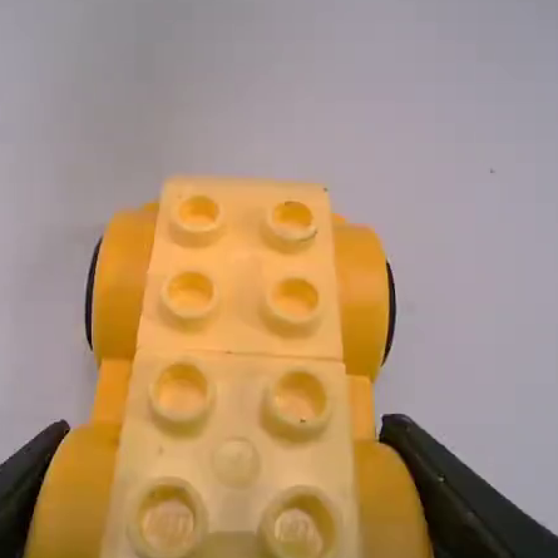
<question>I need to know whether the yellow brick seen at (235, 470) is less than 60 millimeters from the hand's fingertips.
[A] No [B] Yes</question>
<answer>[B]</answer>
